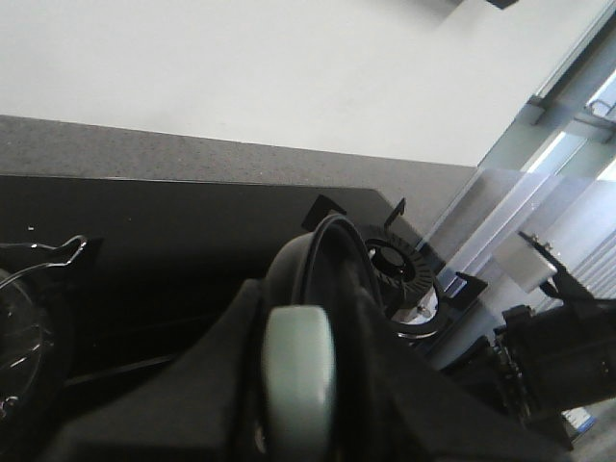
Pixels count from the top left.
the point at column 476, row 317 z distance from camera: 595mm
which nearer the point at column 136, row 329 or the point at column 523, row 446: the point at column 523, row 446
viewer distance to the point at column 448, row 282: 638mm
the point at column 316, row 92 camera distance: 682mm
